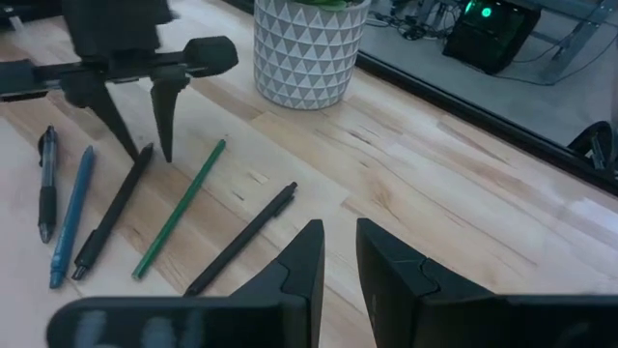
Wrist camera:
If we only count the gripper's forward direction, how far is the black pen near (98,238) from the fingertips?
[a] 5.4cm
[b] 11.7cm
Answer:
[b]
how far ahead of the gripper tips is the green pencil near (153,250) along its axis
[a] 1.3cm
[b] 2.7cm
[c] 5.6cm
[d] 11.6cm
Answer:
[d]
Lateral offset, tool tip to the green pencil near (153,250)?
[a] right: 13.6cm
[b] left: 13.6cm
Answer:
[b]
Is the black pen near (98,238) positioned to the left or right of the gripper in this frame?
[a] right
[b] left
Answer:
[b]
